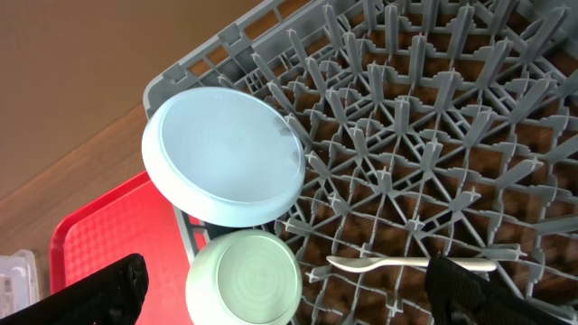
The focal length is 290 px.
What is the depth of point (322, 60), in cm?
42.5
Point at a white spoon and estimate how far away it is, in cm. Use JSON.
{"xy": [407, 263], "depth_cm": 30.7}
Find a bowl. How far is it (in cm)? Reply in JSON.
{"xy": [244, 277], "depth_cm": 27.1}
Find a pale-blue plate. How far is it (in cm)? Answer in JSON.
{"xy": [224, 154], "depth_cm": 30.1}
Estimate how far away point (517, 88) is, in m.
0.33
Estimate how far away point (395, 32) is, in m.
0.36
